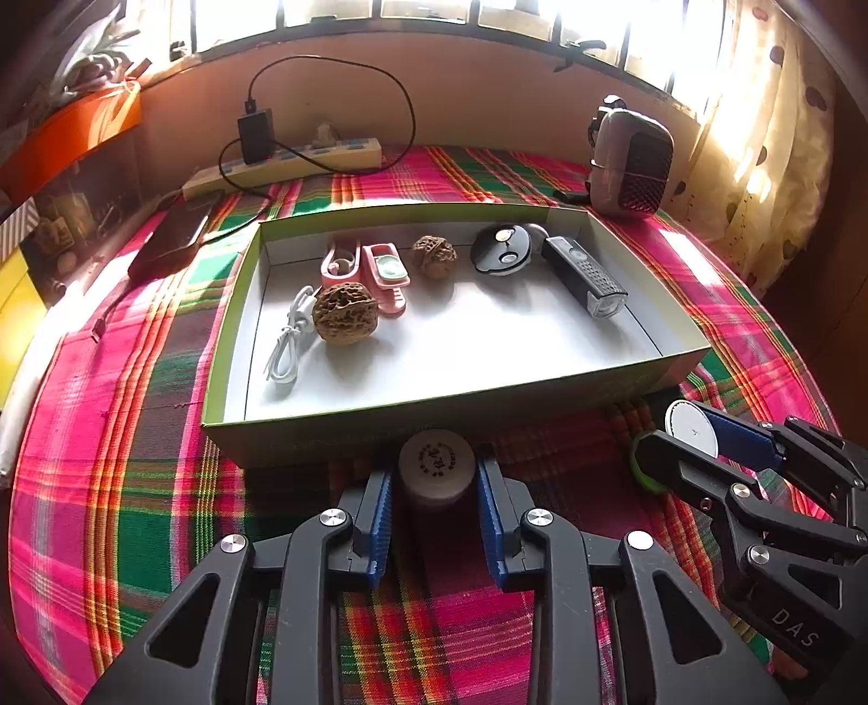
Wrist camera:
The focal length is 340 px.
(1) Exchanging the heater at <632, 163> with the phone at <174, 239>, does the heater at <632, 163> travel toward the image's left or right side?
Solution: left
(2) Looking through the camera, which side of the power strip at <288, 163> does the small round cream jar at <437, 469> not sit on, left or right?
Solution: left
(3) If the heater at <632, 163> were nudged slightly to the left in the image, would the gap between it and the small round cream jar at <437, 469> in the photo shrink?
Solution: yes
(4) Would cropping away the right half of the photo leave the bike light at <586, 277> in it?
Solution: no
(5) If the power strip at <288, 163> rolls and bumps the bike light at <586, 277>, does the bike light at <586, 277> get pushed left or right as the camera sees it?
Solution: right
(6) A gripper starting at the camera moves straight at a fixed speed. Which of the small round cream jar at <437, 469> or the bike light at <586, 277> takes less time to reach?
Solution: the small round cream jar
